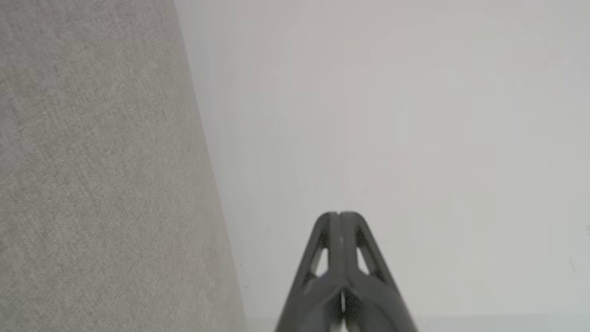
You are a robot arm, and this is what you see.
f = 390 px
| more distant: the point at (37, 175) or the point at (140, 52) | The point at (140, 52). |
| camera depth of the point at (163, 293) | 307 mm. |
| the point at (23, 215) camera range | 187 mm. |
